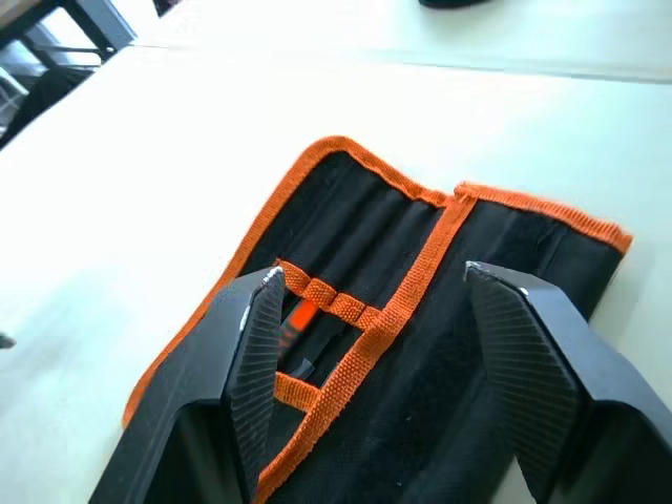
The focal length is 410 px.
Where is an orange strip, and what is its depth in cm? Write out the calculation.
Location: (605, 231)
Edges: (463, 183), (630, 242)
Span in pixels = √((630 − 463)² + (242 − 183)²) = 177 px
Actual span ≈ 6.5 cm
Distance = focal length × actual span ÷ span in pixels = 410 × 6.5 ÷ 177 = 15.1 cm
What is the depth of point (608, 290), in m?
0.134
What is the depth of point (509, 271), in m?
0.090
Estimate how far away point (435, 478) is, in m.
0.124
